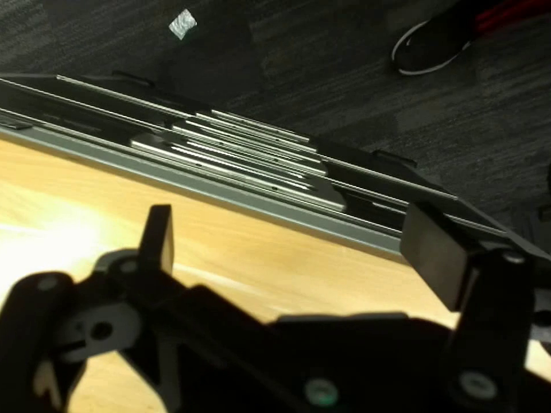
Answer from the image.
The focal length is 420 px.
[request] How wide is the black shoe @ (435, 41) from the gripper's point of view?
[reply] Just about 12.9 cm.
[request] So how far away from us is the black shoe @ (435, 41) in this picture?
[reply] 109.9 cm from the camera.
